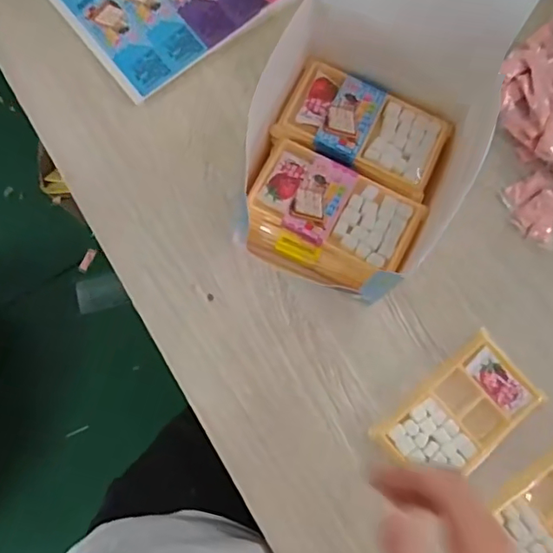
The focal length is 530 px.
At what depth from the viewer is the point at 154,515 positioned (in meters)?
0.492

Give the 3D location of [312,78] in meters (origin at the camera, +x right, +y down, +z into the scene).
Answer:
(0.031, -0.170, 0.457)

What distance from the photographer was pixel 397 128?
45.5cm

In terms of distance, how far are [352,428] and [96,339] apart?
32.32 inches

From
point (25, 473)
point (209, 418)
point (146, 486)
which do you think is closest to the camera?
point (209, 418)

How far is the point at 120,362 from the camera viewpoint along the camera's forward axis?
3.744 feet

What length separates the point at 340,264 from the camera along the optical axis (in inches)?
17.00

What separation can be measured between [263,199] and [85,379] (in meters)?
0.850

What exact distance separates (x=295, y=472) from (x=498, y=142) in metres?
0.359

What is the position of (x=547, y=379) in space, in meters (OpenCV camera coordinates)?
(0.246, 0.094, 0.486)

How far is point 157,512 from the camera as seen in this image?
500 mm

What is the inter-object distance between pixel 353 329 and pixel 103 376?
801 mm

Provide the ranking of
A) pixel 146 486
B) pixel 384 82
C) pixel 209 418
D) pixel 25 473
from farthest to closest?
pixel 25 473 → pixel 146 486 → pixel 209 418 → pixel 384 82

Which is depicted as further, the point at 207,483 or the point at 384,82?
the point at 207,483

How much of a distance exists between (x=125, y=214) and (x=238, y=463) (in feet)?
0.816

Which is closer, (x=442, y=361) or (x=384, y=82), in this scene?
(x=384, y=82)

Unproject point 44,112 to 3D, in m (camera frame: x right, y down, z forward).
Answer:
(-0.226, -0.160, 0.516)

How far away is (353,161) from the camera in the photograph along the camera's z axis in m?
0.442

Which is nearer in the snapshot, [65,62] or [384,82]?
[384,82]

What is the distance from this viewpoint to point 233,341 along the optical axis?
1.564 ft

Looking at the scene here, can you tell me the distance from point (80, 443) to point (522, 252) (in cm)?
94.3

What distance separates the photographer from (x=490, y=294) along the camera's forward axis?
1.614 feet

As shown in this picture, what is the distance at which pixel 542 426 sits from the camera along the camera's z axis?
46.0cm
